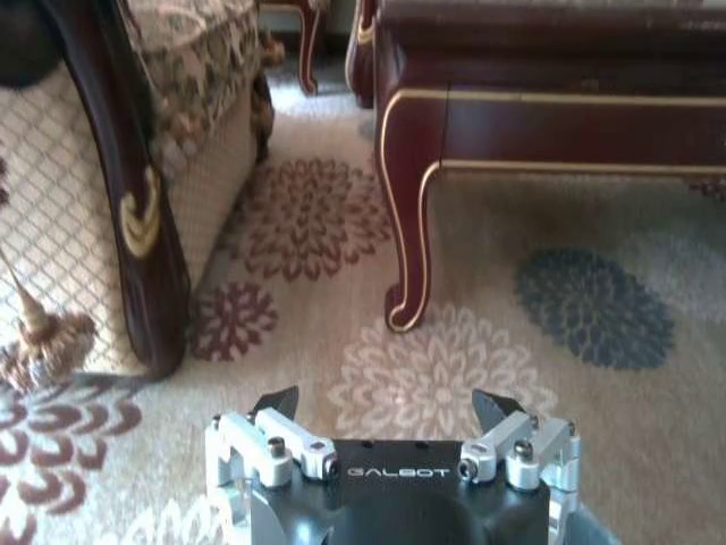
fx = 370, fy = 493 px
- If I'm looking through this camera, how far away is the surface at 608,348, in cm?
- 83.4 cm
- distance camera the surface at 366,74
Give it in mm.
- 1754 mm
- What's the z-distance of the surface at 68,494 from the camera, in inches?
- 23.6 in
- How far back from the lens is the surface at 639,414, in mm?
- 721 mm
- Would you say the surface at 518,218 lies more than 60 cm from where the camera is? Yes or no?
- Yes
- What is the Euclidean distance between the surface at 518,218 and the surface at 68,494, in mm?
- 1223 mm
